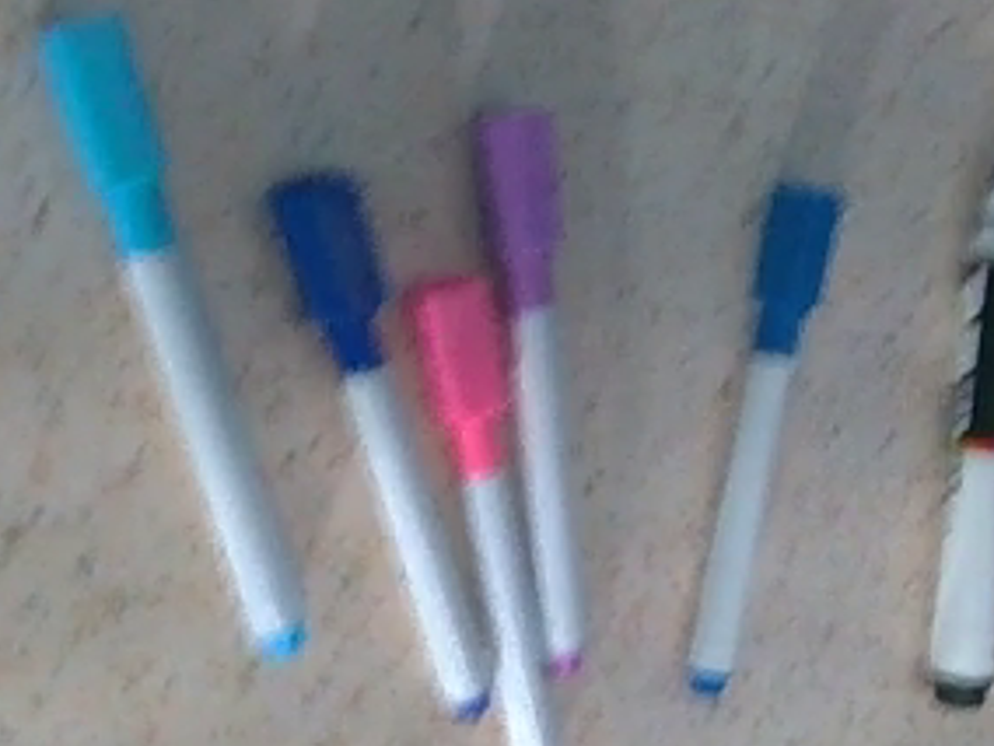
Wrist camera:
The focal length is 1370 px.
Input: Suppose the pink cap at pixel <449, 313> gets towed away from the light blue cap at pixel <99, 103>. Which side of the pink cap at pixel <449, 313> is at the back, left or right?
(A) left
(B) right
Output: (A) left
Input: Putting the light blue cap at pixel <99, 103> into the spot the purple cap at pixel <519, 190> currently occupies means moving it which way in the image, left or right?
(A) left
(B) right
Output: (B) right
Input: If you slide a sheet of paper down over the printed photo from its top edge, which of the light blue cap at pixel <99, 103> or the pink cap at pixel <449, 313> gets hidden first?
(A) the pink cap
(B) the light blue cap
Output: (B) the light blue cap
